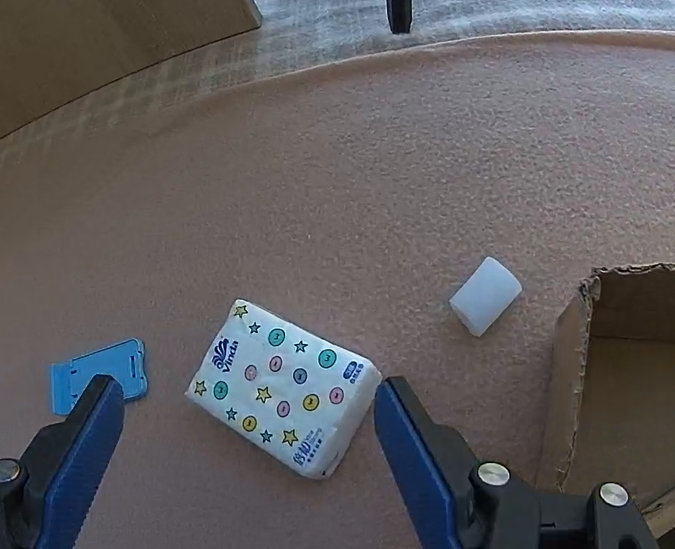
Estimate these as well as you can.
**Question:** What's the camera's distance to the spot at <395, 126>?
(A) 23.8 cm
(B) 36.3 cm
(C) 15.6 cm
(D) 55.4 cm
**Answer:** A

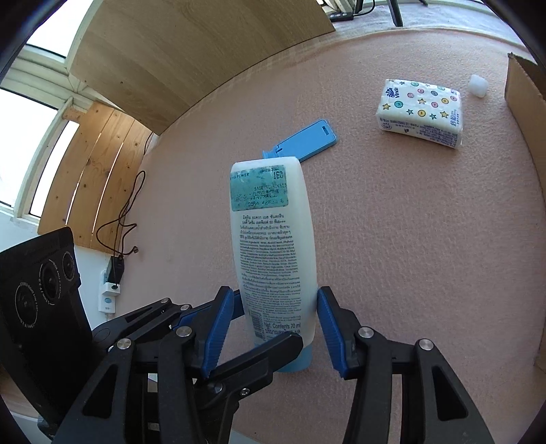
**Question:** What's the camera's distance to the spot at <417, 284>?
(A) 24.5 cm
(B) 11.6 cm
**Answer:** B

